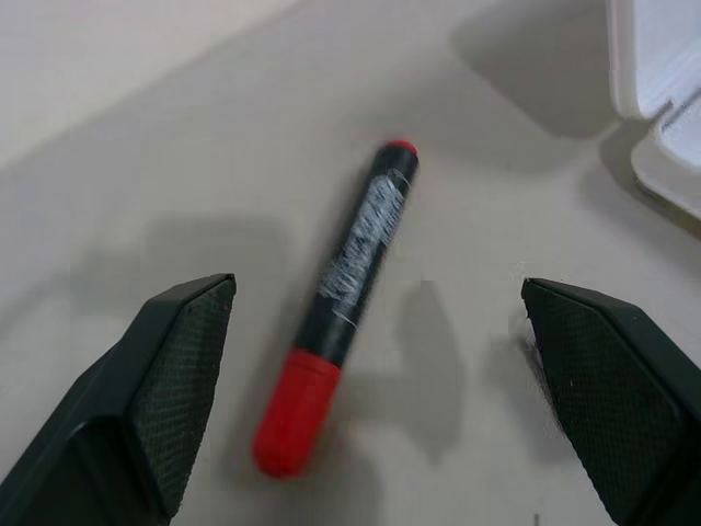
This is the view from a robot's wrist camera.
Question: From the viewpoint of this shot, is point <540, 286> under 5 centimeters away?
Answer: No

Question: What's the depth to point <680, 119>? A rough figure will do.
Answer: 16 centimeters

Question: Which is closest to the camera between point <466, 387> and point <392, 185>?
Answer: Point <466, 387>

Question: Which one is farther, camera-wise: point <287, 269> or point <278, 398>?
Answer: Point <287, 269>

